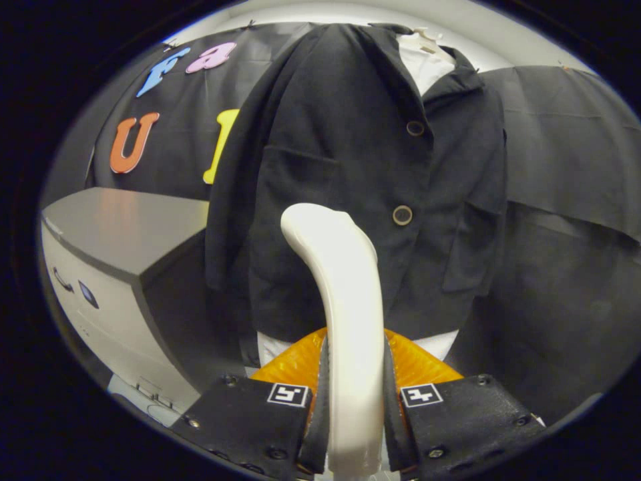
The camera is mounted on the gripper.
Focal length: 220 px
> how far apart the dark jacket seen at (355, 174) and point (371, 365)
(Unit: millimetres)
That's roughly 193 mm.
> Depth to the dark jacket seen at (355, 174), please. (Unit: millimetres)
Its depth is about 210 mm.
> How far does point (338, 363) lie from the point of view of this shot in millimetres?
Somewhere near 93 mm.
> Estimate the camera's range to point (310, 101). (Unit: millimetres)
It's 191 mm away.
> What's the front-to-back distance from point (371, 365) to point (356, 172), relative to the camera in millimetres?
The gap is 120 mm.
